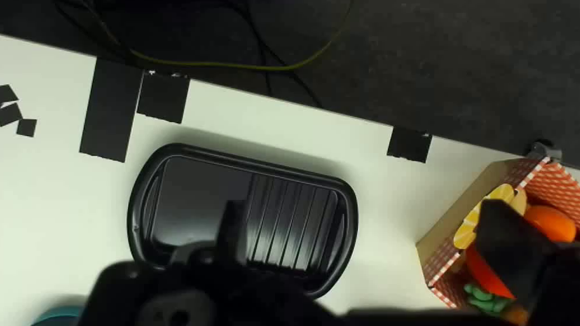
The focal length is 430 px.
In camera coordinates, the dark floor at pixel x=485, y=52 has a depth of 50 in.
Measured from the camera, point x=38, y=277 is 19 in away.
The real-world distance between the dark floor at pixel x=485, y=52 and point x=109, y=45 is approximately 42 in.
